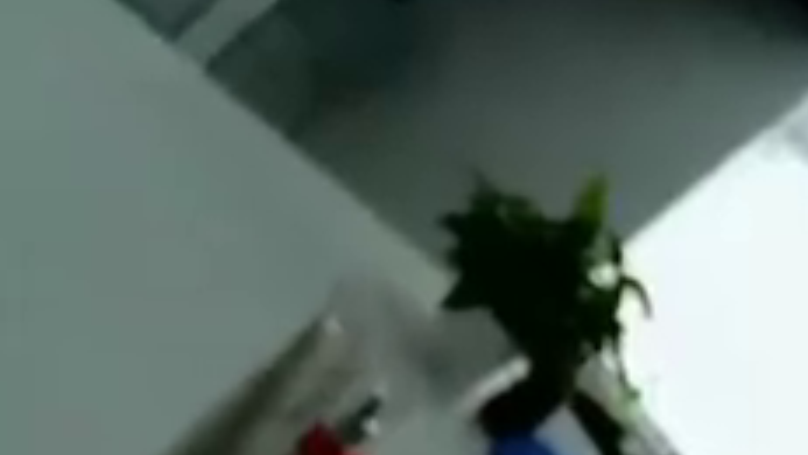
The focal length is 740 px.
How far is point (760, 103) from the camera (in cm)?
255.4
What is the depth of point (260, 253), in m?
0.805
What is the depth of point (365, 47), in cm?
312.9
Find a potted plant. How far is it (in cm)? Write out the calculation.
Location: (554, 281)
Edges: (513, 193), (573, 390)
Apparent size = √((573 - 513)² + (390 - 193)²) = 206 px
Actual size ≈ 32.5 cm
Distance = focal length × actual size / apparent size = 740 × 32.5 / 206 = 116.7 cm
